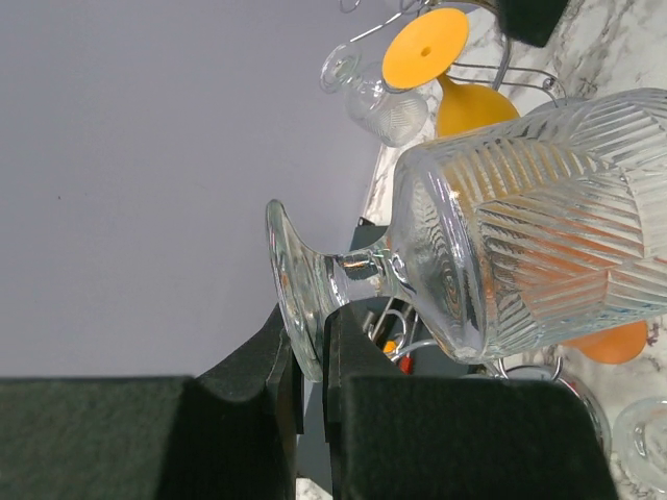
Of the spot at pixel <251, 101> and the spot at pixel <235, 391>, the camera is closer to the spot at pixel <235, 391>.
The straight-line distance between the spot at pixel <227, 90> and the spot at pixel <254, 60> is 3.1 inches.
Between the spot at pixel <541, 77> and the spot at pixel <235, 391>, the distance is 28.6 inches.
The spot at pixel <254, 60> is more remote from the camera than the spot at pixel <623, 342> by 9.6 inches.
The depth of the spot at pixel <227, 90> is 26.0 inches.
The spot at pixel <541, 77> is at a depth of 25.0 inches.
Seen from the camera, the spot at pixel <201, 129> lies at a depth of 25.1 inches.
